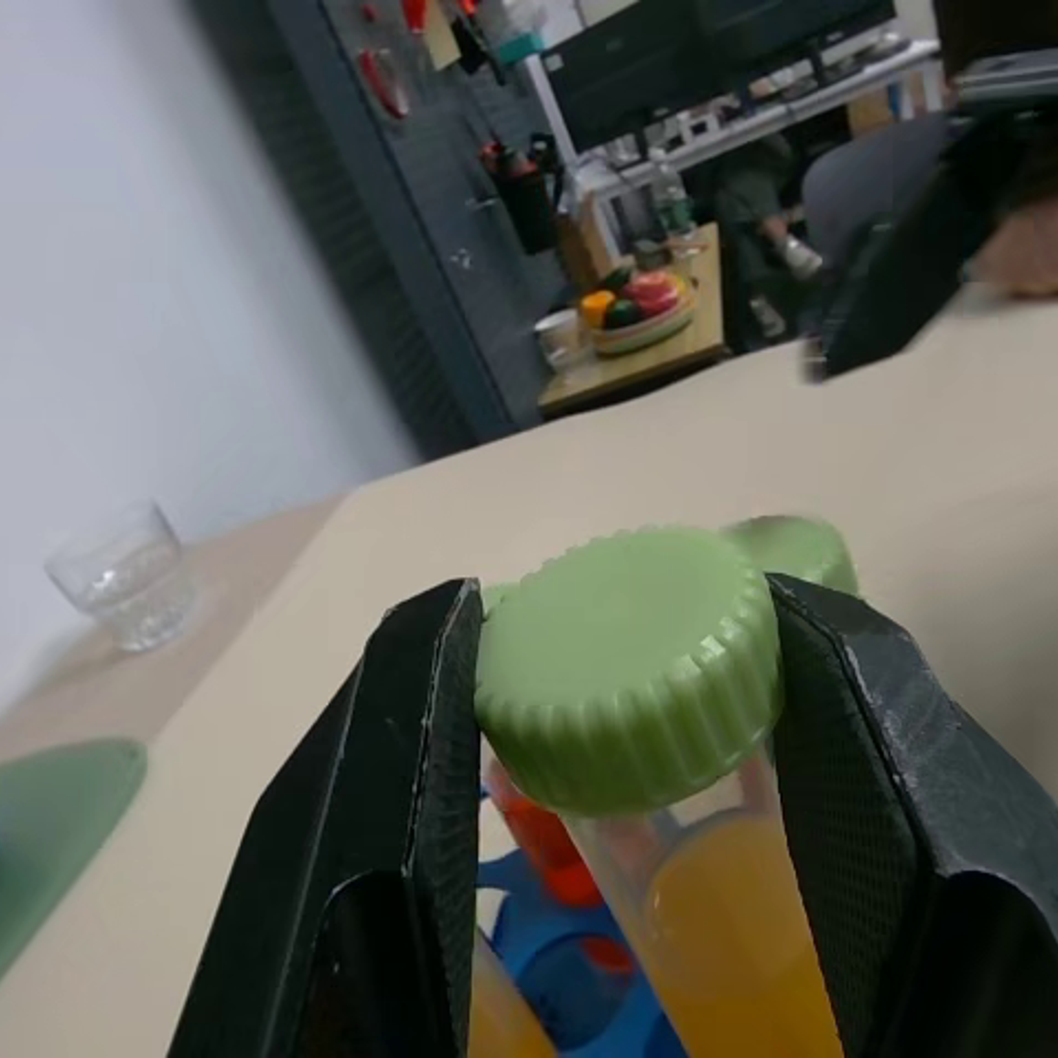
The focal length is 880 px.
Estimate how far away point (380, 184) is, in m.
1.015
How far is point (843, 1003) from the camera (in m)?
0.070
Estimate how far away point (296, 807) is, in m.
0.066
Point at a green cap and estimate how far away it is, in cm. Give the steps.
Location: (631, 655)
Edge pixels: (476, 688), (777, 656)
Apparent size = √((777 − 476)² + (688 − 656)²) = 303 px
Physical size ≈ 2.9 cm
Depth = focal length × physical size ÷ apparent size = 880 × 2.9 ÷ 303 = 8.4 cm
